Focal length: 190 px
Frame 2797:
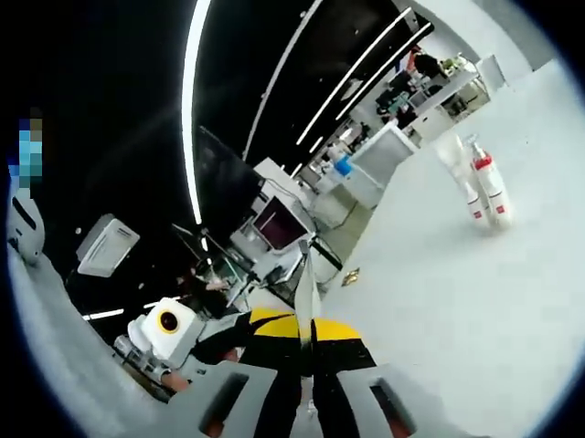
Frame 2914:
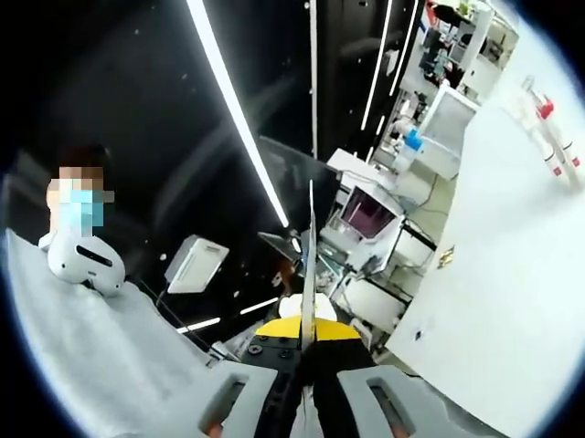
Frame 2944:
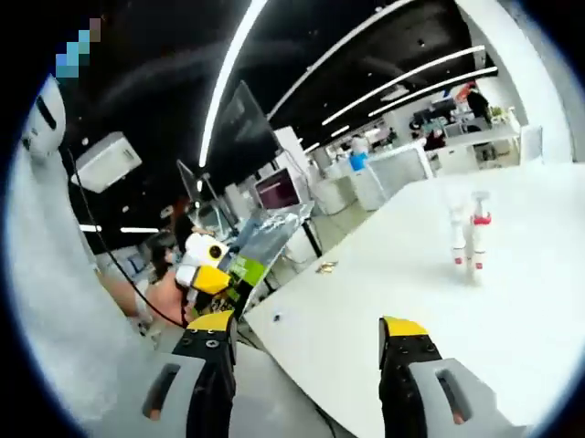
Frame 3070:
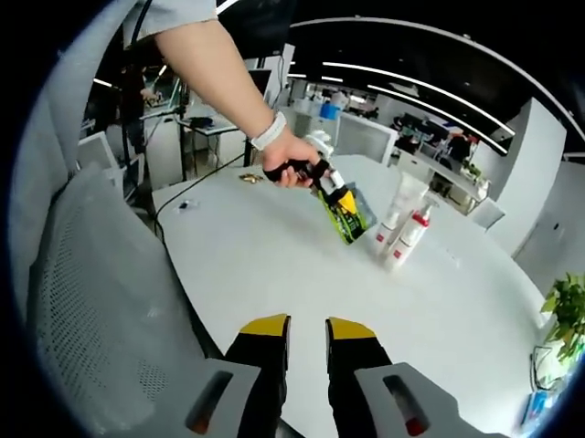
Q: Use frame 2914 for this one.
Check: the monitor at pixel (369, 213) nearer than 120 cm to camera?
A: Yes.
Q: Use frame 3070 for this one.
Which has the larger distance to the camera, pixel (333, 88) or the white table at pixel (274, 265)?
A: Pixel (333, 88).
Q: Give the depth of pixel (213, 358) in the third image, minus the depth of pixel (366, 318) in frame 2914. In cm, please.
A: -163 cm.
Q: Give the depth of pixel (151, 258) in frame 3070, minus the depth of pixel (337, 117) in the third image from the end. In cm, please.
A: -362 cm.
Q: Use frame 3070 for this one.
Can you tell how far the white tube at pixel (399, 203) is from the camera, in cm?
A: Roughly 34 cm.
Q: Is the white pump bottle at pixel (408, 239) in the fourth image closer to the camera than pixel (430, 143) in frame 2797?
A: Yes.
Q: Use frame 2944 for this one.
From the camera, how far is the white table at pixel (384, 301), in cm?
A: Roughly 37 cm.
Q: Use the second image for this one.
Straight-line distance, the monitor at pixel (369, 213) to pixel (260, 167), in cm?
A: Roughly 212 cm.
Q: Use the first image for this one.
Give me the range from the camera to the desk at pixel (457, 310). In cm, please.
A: Roughly 21 cm.
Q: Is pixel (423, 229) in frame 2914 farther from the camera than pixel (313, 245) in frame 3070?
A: Yes.
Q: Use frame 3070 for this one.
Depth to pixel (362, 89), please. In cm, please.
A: Roughly 437 cm.
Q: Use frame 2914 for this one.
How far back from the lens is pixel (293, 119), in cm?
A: Roughly 292 cm.
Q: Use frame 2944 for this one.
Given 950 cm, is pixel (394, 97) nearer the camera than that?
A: Yes.
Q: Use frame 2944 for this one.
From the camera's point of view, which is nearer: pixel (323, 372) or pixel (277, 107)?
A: Pixel (323, 372).
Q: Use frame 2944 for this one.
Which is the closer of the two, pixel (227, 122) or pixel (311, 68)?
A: Pixel (227, 122).
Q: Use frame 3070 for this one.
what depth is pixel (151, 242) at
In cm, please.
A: Roughly 26 cm.
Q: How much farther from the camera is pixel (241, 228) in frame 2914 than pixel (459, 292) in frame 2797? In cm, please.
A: 318 cm.
